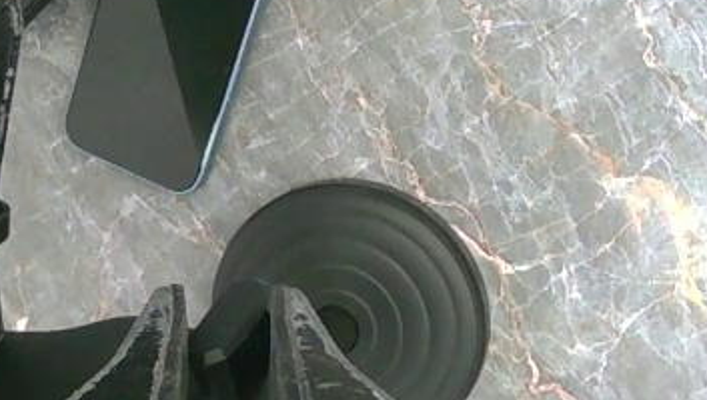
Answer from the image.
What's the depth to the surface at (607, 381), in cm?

33.9

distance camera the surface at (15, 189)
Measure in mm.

386

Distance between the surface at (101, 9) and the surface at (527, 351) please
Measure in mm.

223

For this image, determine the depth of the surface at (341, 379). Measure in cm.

10.1

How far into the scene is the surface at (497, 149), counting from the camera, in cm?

33.6

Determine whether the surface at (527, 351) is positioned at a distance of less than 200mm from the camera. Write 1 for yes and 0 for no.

0

